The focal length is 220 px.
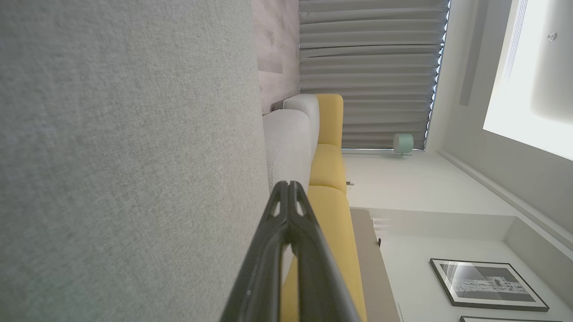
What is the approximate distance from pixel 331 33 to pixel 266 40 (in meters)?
1.919

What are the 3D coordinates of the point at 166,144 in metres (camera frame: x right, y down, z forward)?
(-0.088, -0.019, 0.160)

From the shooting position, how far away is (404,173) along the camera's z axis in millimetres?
2634

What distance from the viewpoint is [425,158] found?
10.130 feet

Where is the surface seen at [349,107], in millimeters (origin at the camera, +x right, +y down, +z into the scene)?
(979, -984, 3385)

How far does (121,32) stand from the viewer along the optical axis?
11.9cm

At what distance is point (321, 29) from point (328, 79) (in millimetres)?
684

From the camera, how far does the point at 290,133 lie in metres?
0.933

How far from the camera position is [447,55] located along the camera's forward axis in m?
2.861

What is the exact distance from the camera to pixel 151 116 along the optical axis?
14.5 centimetres

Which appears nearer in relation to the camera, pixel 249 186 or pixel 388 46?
pixel 249 186

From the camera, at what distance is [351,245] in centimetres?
116.0

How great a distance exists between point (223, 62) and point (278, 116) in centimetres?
95.9

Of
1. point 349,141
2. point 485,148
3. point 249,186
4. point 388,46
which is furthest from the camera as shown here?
point 349,141

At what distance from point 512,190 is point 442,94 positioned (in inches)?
64.27

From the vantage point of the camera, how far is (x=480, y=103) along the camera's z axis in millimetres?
2529

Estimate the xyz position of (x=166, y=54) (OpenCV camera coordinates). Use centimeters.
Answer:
(-8.7, -8.5, 15.6)

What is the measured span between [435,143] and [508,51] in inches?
57.09

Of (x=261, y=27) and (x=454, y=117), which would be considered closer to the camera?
(x=261, y=27)

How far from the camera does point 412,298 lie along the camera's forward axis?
55.46 inches

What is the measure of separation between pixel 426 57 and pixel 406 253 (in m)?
2.723

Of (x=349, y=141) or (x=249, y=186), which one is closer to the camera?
(x=249, y=186)

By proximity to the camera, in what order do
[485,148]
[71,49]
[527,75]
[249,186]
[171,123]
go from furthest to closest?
[485,148]
[527,75]
[249,186]
[171,123]
[71,49]
